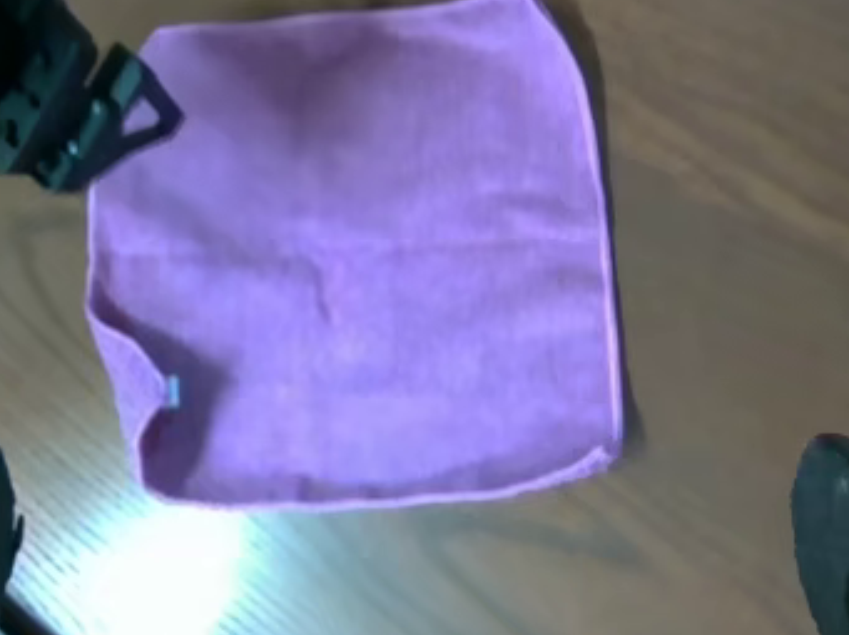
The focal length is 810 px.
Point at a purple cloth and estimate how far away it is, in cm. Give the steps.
Position in the image: (352, 275)
Endpoints: (87, 291), (606, 229)
Size in pixels = sqrt((606 - 87)**2 + (291 - 229)**2) = 523 px
True size ~ 30.3 cm
Depth = focal length * true size / size in pixels = 810 * 30.3 / 523 = 46.9 cm
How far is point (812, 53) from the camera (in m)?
0.447
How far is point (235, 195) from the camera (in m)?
0.484
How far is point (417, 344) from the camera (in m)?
0.438
